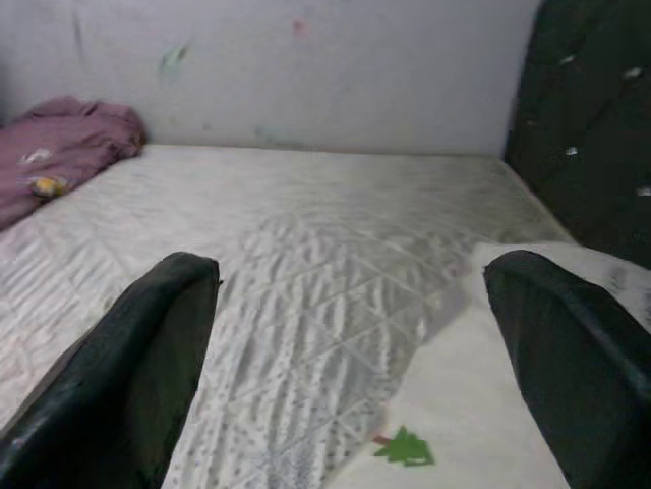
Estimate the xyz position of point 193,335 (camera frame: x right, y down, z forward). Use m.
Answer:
(-0.027, 0.019, 0.087)

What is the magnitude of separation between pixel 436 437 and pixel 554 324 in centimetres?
32.3

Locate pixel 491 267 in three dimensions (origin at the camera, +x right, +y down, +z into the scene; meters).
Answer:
(0.043, 0.006, 0.106)

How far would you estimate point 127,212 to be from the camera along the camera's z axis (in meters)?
1.009

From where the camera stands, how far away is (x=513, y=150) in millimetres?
1241

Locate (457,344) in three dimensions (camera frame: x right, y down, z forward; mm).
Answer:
(147, 112, 456)

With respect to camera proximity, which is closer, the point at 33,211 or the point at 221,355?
the point at 221,355

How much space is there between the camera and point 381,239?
35.52 inches

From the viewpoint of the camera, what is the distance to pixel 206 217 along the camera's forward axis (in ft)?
3.228

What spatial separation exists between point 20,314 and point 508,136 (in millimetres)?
1311

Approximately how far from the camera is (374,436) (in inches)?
15.01

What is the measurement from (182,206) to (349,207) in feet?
1.370

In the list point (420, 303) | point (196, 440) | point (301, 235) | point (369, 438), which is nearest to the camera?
point (369, 438)

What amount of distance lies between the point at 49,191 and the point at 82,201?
91 millimetres

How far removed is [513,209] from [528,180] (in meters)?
0.169

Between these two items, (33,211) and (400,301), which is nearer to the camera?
(400,301)

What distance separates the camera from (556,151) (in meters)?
0.992

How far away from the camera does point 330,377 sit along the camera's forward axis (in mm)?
582

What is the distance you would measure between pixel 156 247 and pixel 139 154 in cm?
61.4

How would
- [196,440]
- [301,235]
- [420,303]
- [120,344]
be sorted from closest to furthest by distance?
1. [120,344]
2. [196,440]
3. [420,303]
4. [301,235]

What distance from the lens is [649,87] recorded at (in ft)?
2.345

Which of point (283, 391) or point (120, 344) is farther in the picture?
point (283, 391)

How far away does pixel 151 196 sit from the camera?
3.572ft
